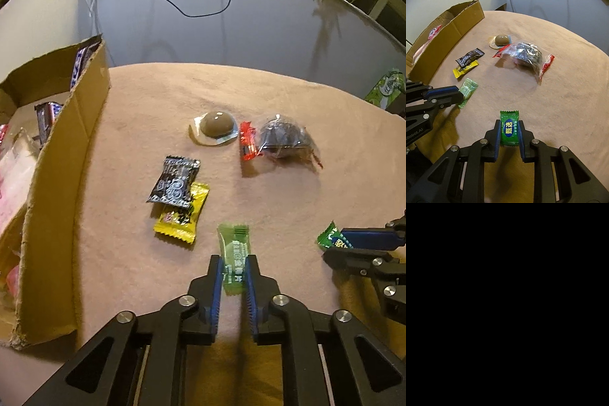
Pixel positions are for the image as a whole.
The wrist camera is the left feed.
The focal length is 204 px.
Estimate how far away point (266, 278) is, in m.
0.099
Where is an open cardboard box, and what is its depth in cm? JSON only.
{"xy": [68, 173], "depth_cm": 10.0}
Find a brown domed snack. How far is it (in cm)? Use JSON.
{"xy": [215, 124], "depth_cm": 16.3}
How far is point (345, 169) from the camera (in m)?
0.199
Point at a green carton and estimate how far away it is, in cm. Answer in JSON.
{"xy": [386, 87], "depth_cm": 56.6}
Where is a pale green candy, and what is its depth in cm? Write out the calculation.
Location: (233, 250)
Opposite edges: (232, 225), (239, 294)
Apparent span = √((239 - 232)² + (294 - 225)²) = 69 px
Actual span ≈ 4.7 cm
Depth = focal length · actual span / apparent span = 204 · 4.7 / 69 = 13.9 cm
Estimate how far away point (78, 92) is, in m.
0.094
